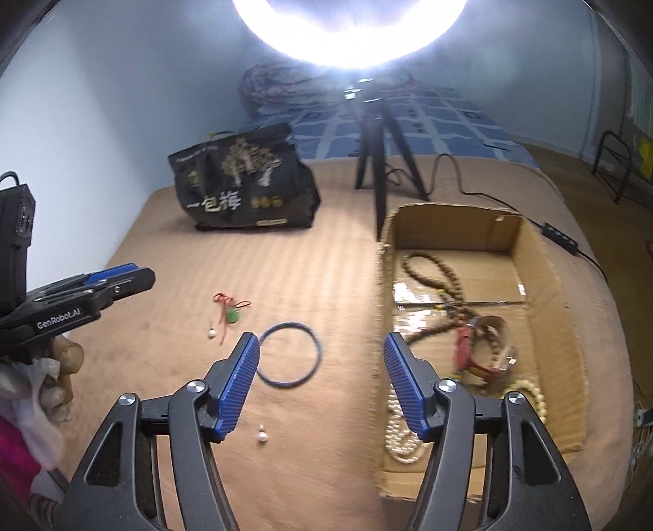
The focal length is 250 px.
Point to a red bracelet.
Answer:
(465, 347)

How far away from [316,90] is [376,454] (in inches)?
44.03

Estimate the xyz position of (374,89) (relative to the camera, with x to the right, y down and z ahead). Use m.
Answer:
(0.061, -0.210, 0.230)

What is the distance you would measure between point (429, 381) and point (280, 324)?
20.6 cm

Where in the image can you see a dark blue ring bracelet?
[290, 354]

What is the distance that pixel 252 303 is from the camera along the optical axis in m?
0.29

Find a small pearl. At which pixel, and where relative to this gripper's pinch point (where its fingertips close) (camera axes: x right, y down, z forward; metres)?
(212, 332), offset (-0.131, 0.035, 0.144)

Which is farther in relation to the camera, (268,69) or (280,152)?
(268,69)

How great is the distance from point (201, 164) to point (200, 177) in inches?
0.89

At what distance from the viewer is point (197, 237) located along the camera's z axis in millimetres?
406

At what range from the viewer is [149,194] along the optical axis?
568 mm

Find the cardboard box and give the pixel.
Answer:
[565,327]

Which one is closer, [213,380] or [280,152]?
[213,380]

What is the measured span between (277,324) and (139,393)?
0.702 ft

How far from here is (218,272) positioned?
33.8 centimetres

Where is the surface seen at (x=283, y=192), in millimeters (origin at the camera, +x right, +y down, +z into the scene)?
(-50, -105, 321)

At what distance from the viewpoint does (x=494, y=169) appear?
38.1cm

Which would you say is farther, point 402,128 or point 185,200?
point 402,128

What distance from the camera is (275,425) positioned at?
195 millimetres

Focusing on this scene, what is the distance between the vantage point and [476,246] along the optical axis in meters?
0.26

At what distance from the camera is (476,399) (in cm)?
6.7
